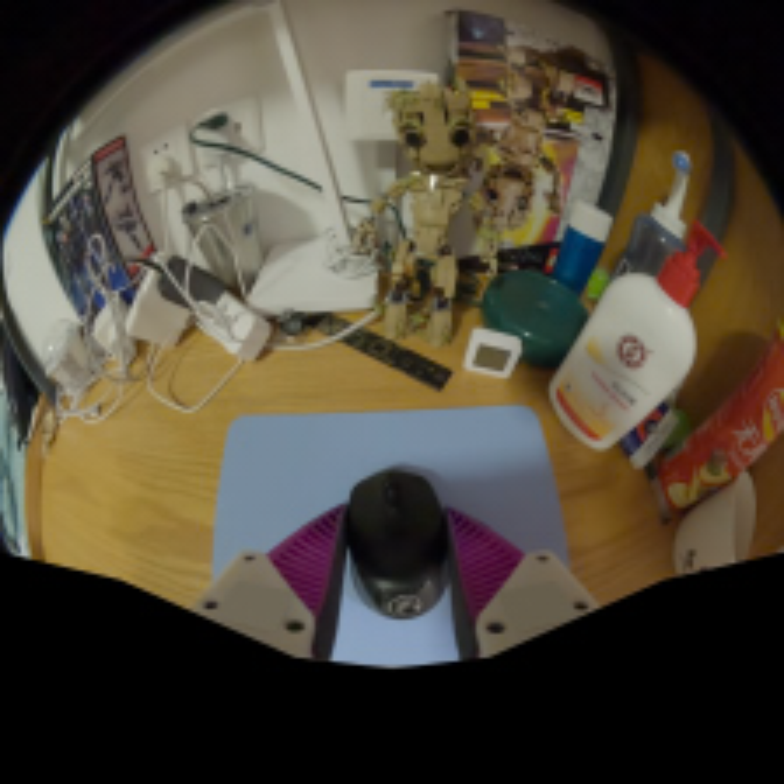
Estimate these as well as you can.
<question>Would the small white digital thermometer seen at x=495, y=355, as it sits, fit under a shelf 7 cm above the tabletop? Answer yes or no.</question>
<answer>yes</answer>
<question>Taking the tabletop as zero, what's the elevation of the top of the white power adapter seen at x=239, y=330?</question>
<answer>It reaches 5.1 cm.</answer>
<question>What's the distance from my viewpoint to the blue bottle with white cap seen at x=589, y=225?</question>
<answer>Approximately 23.2 cm.</answer>
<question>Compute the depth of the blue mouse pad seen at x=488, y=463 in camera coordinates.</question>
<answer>I'd estimate 22.1 cm.</answer>
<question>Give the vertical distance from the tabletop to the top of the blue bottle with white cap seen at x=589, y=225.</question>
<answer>It reaches 12.9 cm.</answer>
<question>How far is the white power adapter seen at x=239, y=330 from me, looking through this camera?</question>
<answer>Looks like 25.2 cm.</answer>
